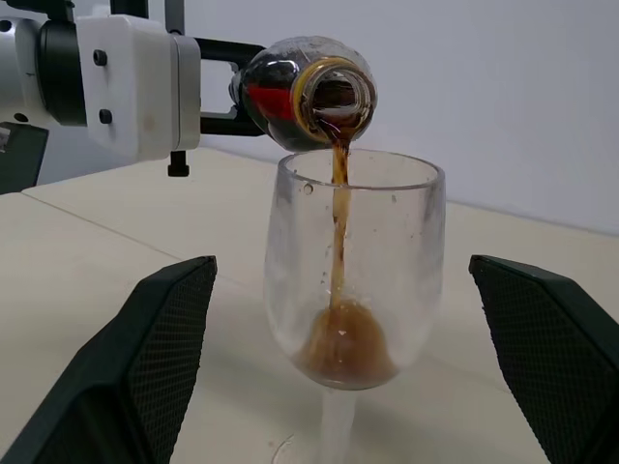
**Question:** What's the range from the camera to the surface at column 549, row 449?
[A] 70 millimeters
[B] 141 millimeters
**Answer:** [A] 70 millimeters

**Question:** Compute the depth of the surface at column 522, row 397 in camera coordinates.
[A] 78 millimeters
[B] 48 millimeters
**Answer:** [A] 78 millimeters

**Question:** Please report the distance between the lens and the surface at column 141, row 87.
[A] 72 millimeters
[B] 140 millimeters
**Answer:** [B] 140 millimeters

**Question:** Please tell me the depth of the surface at column 109, row 240 as seen from the camera.
[A] 451 millimeters
[B] 865 millimeters
[C] 235 millimeters
[D] 1658 millimeters
**Answer:** [A] 451 millimeters

**Question:** Along the viewing direction, how far away is the surface at column 258, row 438?
[A] 226 millimeters
[B] 139 millimeters
**Answer:** [A] 226 millimeters

**Question:** is the surface at column 156, row 63 closer than 80 millimeters to the camera
[A] Yes
[B] No
**Answer:** [B] No

**Question:** Looking at this photo, what's the depth of the surface at column 310, row 436?
[A] 227 millimeters
[B] 122 millimeters
**Answer:** [A] 227 millimeters

